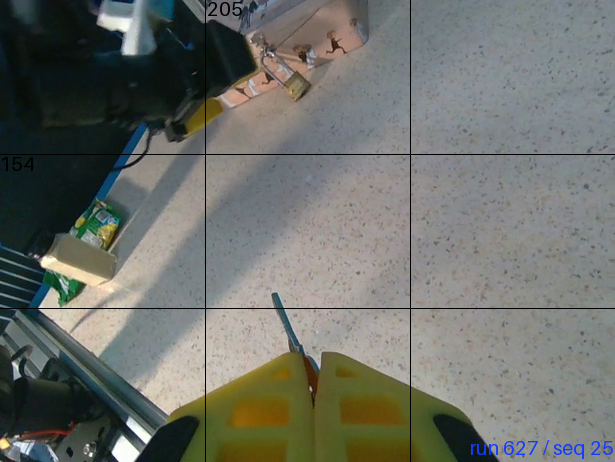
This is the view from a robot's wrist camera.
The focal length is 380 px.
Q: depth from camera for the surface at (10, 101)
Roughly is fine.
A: about 256 millimeters
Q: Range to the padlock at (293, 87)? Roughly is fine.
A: about 490 millimeters
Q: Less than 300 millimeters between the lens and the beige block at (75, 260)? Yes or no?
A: no
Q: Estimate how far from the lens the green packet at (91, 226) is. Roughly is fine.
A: about 605 millimeters
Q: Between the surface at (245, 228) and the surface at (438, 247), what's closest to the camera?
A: the surface at (438, 247)
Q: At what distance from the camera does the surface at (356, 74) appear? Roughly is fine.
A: about 463 millimeters
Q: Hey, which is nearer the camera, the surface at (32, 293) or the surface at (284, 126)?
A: the surface at (284, 126)
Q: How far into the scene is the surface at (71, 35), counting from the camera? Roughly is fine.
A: about 264 millimeters
